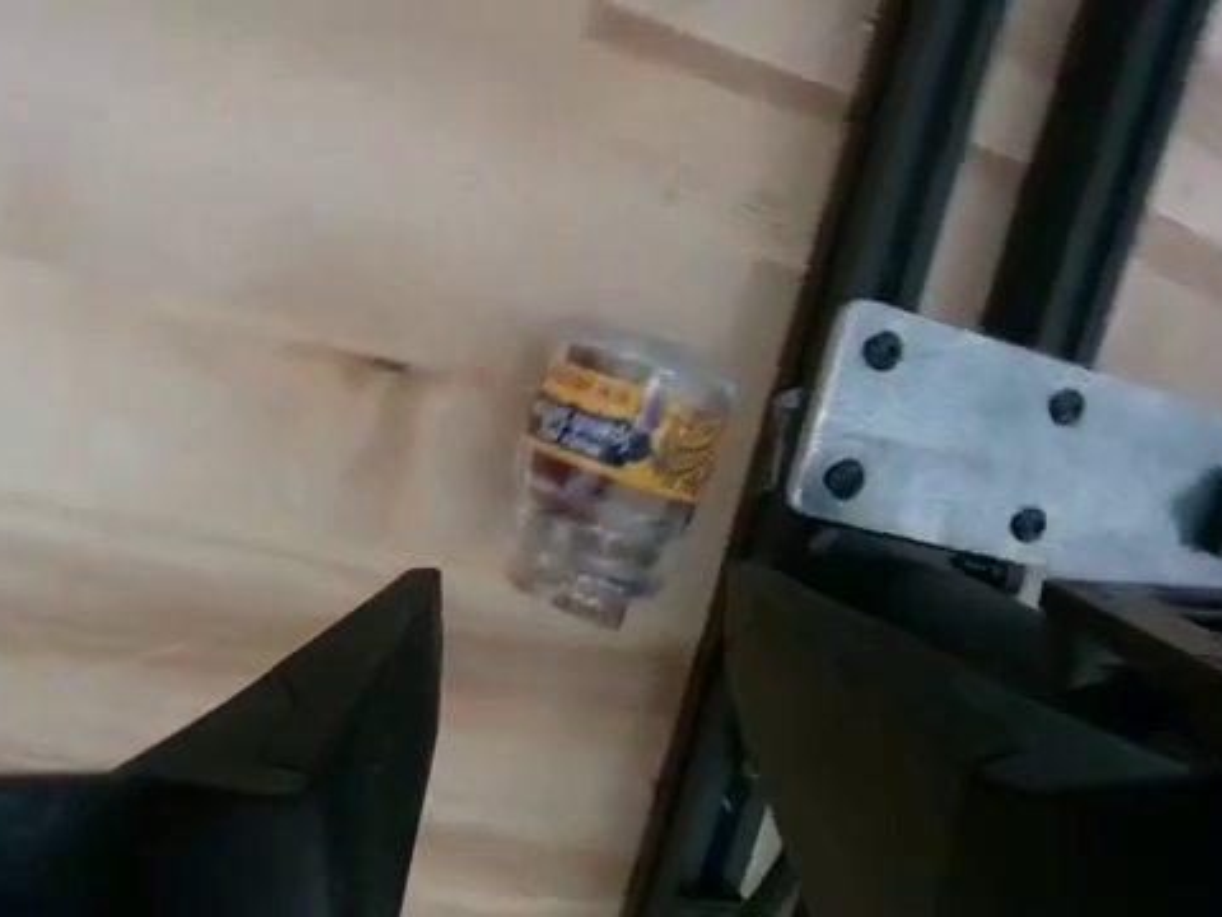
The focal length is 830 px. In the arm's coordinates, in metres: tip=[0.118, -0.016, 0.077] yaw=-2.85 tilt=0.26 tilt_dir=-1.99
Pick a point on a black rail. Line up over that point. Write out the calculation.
Black rail: pixel (899, 255)
Spot straight below the gripper: (486, 477)
Gap right in the picture: about 0.094 m
Gap up in the picture: about 0.053 m
Picture right, in the arm's axes = (cos(yaw), sin(yaw)) = (cos(-2.85), sin(-2.85)) = (-0.958, -0.287)
Picture up, in the arm's axes = (-sin(yaw), cos(yaw)) = (0.287, -0.958)
Move = gap right * picture right + gap up * picture up = 0.094 * (-0.958, -0.287) + 0.053 * (0.287, -0.958) = (-0.075, -0.078) m
Goal = tip + move = (0.118, -0.016) + (-0.075, -0.078) = (0.043, -0.094) m
Distance to move = sqrt((-0.075)^2 + (-0.078)^2) = 0.108 m
Lined up already (within 0.02 m)? 0.108 >= 0.02, so no
